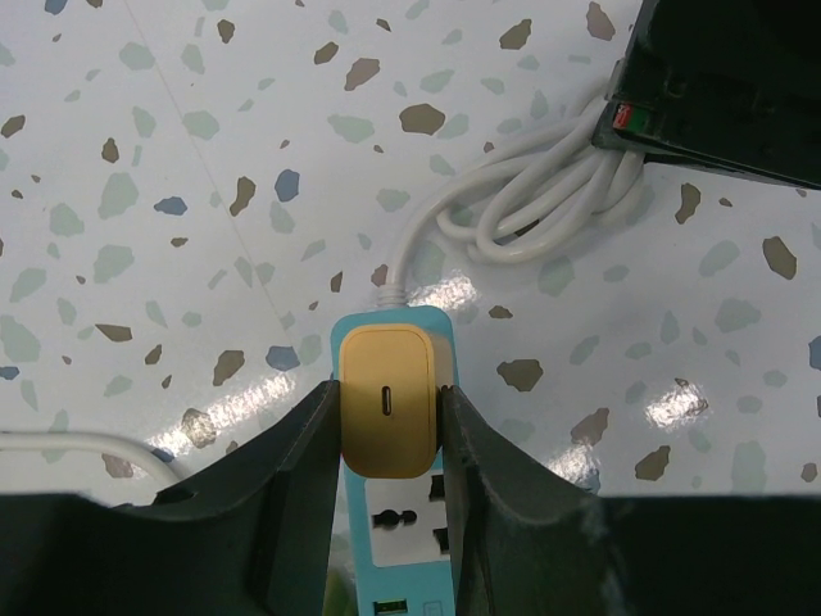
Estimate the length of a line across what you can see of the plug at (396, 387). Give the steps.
Real size ~ 4.2 cm
Edges: (396, 324), (396, 478)
Size in pixels = 478 - 324 = 154 px
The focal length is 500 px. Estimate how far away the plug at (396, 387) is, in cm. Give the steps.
Depth = focal length * real size / size in pixels = 500 * 4.2 / 154 = 13.6 cm
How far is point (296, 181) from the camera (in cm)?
23.7
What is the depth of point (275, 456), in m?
0.09
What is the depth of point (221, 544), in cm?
5.7
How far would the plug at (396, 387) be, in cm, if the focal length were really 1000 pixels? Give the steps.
Depth = focal length * real size / size in pixels = 1000 * 4.2 / 154 = 27.3 cm
